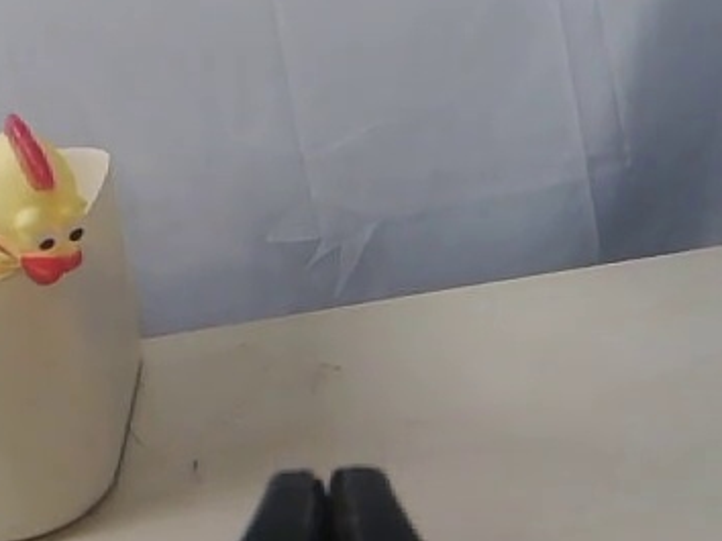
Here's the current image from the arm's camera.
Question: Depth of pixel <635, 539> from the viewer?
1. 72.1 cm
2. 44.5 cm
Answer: 2.

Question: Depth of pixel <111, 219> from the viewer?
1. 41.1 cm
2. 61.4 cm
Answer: 2.

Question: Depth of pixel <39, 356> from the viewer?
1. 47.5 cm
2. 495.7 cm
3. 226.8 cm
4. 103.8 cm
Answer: 1.

